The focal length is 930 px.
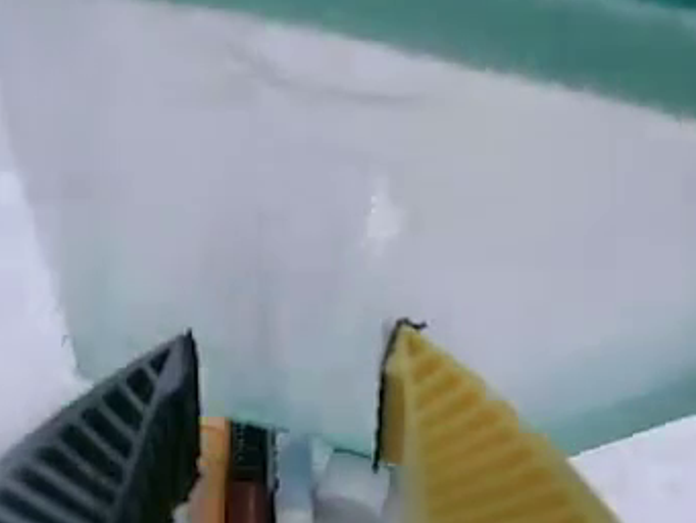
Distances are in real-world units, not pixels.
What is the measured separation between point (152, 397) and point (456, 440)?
3.9 cm

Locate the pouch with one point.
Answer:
(278,227)

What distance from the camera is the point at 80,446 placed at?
0.107 metres

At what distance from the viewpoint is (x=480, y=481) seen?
11.5 cm

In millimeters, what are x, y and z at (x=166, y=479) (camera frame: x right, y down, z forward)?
(-22, 26, 112)

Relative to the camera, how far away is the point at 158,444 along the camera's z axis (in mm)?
110

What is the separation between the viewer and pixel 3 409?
0.972ft

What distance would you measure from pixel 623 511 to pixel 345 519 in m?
0.076

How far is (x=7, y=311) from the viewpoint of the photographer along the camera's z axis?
0.314 meters

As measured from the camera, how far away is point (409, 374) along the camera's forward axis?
0.450 feet

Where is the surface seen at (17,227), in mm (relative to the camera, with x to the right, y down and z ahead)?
(-122, -12, 331)

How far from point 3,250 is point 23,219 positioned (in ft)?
0.046

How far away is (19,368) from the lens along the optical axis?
11.93 inches

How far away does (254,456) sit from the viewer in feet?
0.840
